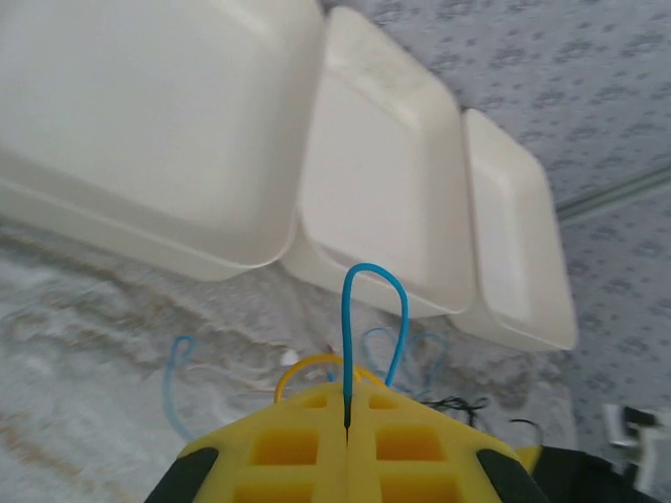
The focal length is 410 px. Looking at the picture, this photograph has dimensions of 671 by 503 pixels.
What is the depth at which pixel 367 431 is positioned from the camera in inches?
2.72

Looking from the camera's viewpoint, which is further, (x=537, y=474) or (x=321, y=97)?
(x=321, y=97)

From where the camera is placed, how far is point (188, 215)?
14.60 inches

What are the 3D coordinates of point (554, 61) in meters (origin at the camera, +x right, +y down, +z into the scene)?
(0.305, -0.273, 0.582)

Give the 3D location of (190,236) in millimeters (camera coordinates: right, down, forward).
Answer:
(-134, -14, 366)

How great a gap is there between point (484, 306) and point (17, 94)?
1.656ft

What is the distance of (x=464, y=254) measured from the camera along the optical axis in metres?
0.517

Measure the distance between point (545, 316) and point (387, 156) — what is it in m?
0.379

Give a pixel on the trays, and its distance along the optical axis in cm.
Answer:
[156, 126], 38.0 cm

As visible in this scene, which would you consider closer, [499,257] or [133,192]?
[133,192]

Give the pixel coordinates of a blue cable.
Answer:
[347, 314]

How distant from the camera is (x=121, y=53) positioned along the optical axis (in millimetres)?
380

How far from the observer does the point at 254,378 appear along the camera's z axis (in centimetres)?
36.7

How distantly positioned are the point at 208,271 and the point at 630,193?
83.7 cm

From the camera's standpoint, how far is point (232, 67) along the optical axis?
18.07 inches

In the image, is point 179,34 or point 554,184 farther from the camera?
point 554,184

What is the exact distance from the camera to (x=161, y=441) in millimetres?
306

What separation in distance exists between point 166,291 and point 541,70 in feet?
1.930

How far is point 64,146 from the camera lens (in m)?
0.324
